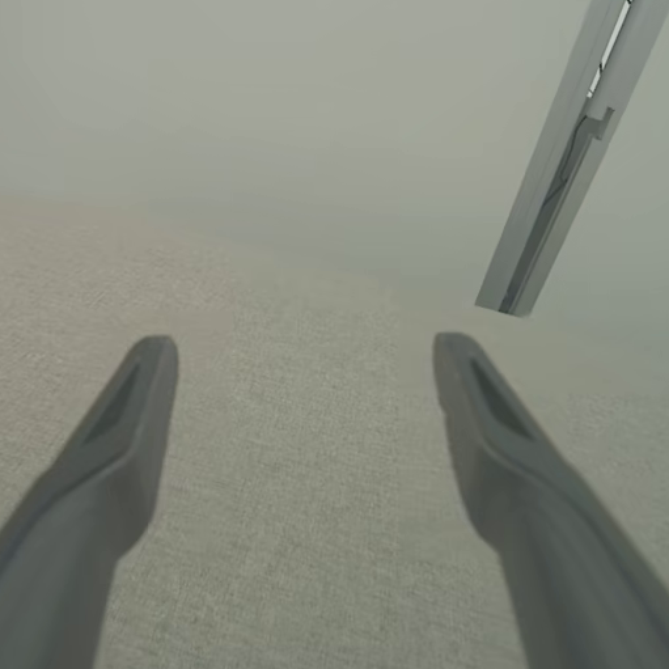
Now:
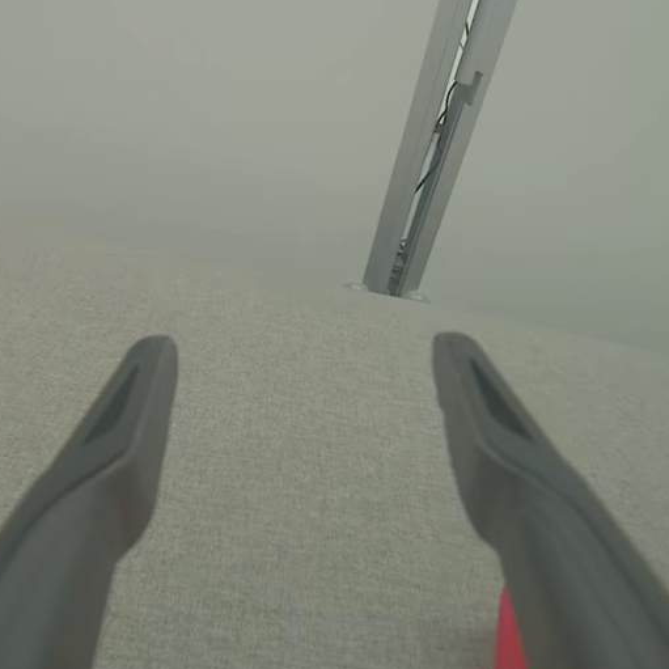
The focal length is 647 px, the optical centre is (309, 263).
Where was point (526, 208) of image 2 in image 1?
[648, 241]
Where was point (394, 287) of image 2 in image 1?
[507, 305]
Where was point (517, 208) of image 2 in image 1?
[639, 241]
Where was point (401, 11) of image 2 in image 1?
[538, 43]
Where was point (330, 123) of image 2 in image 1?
[459, 146]
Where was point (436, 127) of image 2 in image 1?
[561, 158]
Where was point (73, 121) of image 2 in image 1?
[221, 130]
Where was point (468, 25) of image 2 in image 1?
[602, 65]
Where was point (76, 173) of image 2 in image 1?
[218, 178]
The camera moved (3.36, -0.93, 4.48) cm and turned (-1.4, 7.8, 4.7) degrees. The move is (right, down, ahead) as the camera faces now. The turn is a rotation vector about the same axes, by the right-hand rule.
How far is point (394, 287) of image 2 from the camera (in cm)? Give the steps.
Same point in image 1: (507, 305)
Lens distortion: small
With the camera's turn undone = (507, 305) rotated by (1.4, -7.8, -4.7) degrees = (416, 276)
Parallax in x = 416 − 394 = 22 px
Pixels from centre = 416 − 309 = 107 px
Depth = (focal length × move right − pixels from centre × move ahead) ÷ parallax = (647 × 3.36 − 107 × 4.48) ÷ 22 = (2173.92 − 479.36) ÷ 22 = 1694.56 ÷ 22 = 77.0 cm
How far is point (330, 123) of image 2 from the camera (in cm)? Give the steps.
Same point in image 1: (459, 146)
Lens distortion: small
With the camera's turn undone = (459, 146) rotated by (1.4, -7.8, -4.7) degrees = (359, 124)
Parallax in x = 359 − 330 = 29 px
Pixels from centre = 359 − 309 = 50 px
Depth = (focal length × move right − pixels from centre × move ahead) ÷ parallax = (647 × 3.36 − 50 × 4.48) ÷ 29 = (2173.92 − 224) ÷ 29 = 1949.92 ÷ 29 = 67.2 cm
